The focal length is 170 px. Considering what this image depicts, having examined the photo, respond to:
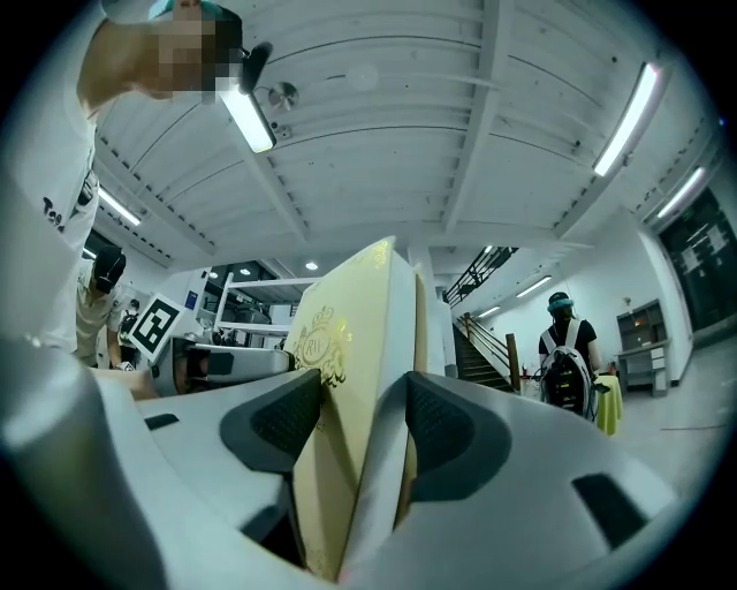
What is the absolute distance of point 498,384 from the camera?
2924 mm

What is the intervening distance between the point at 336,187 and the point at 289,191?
551mm

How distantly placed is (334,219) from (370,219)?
1.545 ft

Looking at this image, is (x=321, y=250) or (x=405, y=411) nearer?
(x=405, y=411)

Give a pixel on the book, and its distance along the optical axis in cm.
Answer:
(344,391), 9.1 cm

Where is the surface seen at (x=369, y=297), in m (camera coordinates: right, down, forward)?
(0.001, 0.005, 0.108)

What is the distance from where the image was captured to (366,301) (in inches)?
4.24

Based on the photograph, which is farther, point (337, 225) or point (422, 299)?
point (337, 225)

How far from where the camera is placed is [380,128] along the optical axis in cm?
114.1

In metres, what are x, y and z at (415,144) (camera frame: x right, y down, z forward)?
(0.432, -1.297, 1.263)

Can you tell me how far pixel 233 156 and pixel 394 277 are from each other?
2114mm

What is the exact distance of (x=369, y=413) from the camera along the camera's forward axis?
0.077 meters

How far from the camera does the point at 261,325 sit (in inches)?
53.24

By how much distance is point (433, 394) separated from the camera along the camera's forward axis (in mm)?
68

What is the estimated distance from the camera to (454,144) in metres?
1.209

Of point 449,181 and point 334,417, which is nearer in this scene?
point 334,417

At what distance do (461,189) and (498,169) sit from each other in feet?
1.645

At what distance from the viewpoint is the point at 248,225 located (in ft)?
6.933
